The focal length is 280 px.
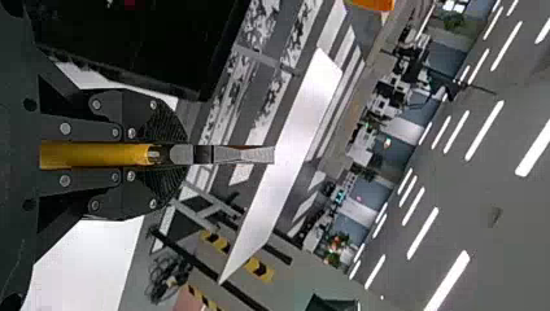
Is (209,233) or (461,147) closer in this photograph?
(209,233)

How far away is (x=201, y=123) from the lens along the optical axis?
1.946 m

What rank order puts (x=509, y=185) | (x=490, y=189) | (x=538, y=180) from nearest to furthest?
(x=538, y=180) < (x=509, y=185) < (x=490, y=189)

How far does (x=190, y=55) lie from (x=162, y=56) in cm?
4.4

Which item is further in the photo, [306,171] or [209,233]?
[306,171]

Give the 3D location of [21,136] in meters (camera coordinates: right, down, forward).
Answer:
(-0.074, -0.005, 0.082)

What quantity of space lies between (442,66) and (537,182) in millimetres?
11050

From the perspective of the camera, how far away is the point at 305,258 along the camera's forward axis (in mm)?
2946

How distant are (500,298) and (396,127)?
35.581ft

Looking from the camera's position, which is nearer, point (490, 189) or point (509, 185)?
point (509, 185)

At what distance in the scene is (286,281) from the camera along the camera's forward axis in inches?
101.87

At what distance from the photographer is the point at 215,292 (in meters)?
2.736

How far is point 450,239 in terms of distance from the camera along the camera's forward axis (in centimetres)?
445.3

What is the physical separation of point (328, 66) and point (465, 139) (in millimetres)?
6829

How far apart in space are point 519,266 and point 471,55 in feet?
36.636

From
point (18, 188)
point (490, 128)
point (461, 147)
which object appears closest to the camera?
point (18, 188)

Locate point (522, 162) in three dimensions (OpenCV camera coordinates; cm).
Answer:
(305.1, 10.4, 344.2)

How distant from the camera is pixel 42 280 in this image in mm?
465

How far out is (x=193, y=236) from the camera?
2.701m

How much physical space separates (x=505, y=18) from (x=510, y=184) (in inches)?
326.68

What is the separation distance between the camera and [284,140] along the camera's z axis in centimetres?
123.5

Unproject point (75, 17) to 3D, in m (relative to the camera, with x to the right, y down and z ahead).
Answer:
(-0.185, -0.128, 0.259)

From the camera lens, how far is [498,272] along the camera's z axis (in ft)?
9.375
